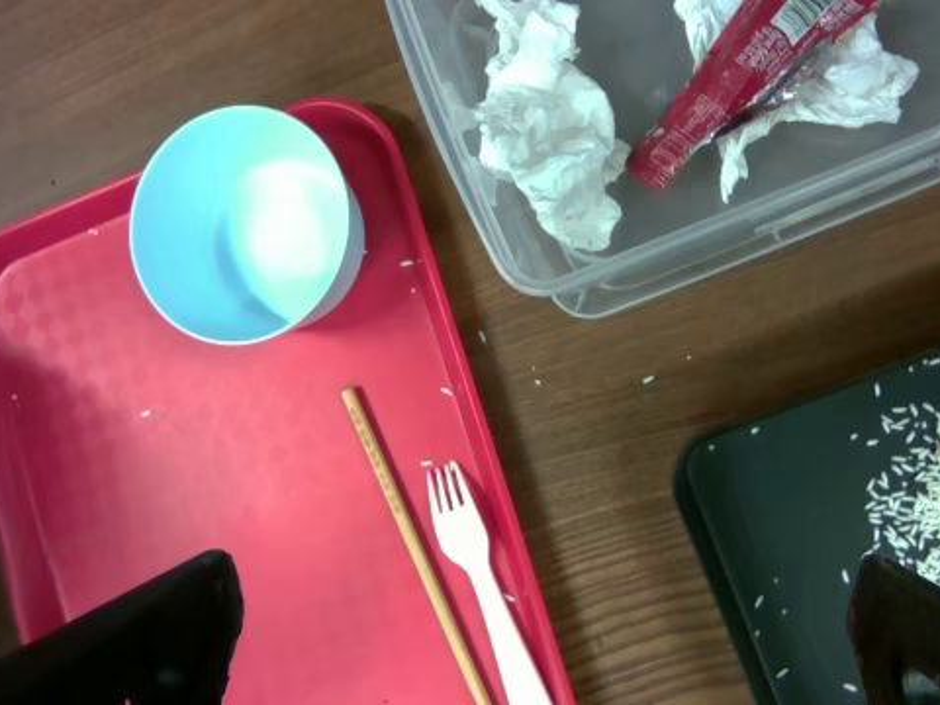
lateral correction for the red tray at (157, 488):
left
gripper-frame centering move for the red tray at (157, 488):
left by 225 mm; down by 153 mm
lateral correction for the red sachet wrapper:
right
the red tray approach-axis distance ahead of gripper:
225 mm
